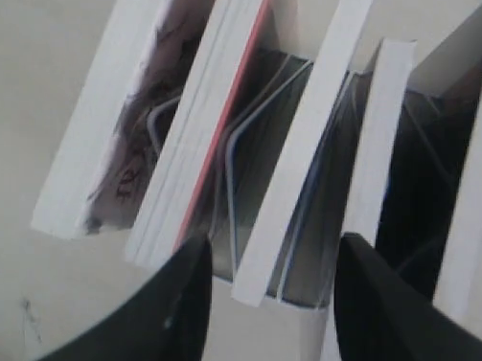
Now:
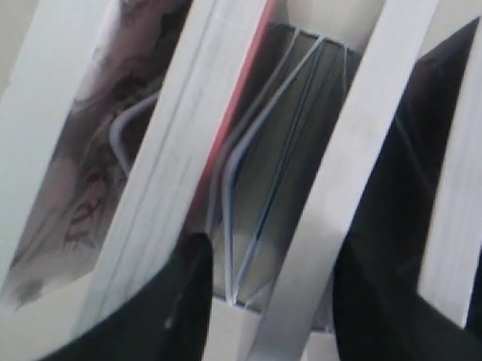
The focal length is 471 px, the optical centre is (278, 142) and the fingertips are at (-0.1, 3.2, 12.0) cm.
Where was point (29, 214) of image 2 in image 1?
[98, 170]
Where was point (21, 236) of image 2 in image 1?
[92, 182]
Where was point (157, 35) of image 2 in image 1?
[179, 55]
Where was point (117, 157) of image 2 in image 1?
[151, 140]
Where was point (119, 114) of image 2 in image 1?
[153, 108]
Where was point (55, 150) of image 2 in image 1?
[115, 126]
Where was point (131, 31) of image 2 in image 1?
[162, 51]
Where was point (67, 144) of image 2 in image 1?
[122, 123]
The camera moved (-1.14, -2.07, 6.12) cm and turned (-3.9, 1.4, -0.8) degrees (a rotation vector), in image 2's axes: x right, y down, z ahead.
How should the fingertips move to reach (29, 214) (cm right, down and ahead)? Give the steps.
Same point in image 1: (98, 170)
Lens distortion: small
Without the rotation = (98, 170) rotated by (3.9, -1.4, 0.8) degrees = (85, 135)
Parallax in y = 135 − 214 = -79 px
Pixels from centre = 135 − 142 = -7 px
Depth = (focal length × move down − pixels from centre × move ahead) ÷ parallax = (471 × (-2.07) − (-7) × 6.12) ÷ (-79) = (-974.97 − (-42.84)) ÷ (-79) = -932.13 ÷ (-79) = 11.8 cm
Right of the camera = (x − centre x) × depth ÷ focal length = (29 − 278) × 11.8 ÷ 471 = -6.2 cm
Down from the camera = (y − centre y) × depth ÷ focal length = (214 − 142) × 11.8 ÷ 471 = 1.8 cm
From the fingertips = (right, down, depth) − fingertips = (-6.2, 1.8, 11.8) − (-0.1, 3.2, 12.0) = (-6.1, -1.4, -0.2) cm
Is that point where the fingertips would close? no
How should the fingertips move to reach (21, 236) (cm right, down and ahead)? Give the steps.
Same point in image 1: (92, 182)
Lens distortion: small
Without the rotation = (92, 182) rotated by (3.9, -1.4, 0.8) degrees = (79, 147)
Parallax in y = 147 − 236 = -89 px
Pixels from centre = 147 − 142 = 5 px
Depth = (focal length × move down − pixels from centre × move ahead) ÷ parallax = (471 × (-2.07) − 5 × 6.12) ÷ (-89) = (-974.97 − 30.6) ÷ (-89) = -1005.57 ÷ (-89) = 11.3 cm
Right of the camera = (x − centre x) × depth ÷ focal length = (21 − 278) × 11.3 ÷ 471 = -6.2 cm
Down from the camera = (y − centre y) × depth ÷ focal length = (236 − 142) × 11.3 ÷ 471 = 2.3 cm
From the fingertips = (right, down, depth) − fingertips = (-6.2, 2.3, 11.3) − (-0.1, 3.2, 12.0) = (-6.1, -0.9, -0.7) cm
Is that point where the fingertips would close? no
